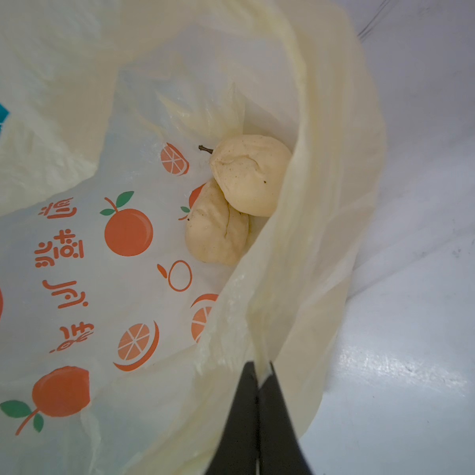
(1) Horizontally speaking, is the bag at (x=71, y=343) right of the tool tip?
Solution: No.
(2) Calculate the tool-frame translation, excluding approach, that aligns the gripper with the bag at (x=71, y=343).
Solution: It's 0.154 m to the left and 0.090 m down in the gripper's frame.
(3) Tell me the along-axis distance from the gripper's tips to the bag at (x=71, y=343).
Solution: Roughly 0.092 m ahead of the tips.
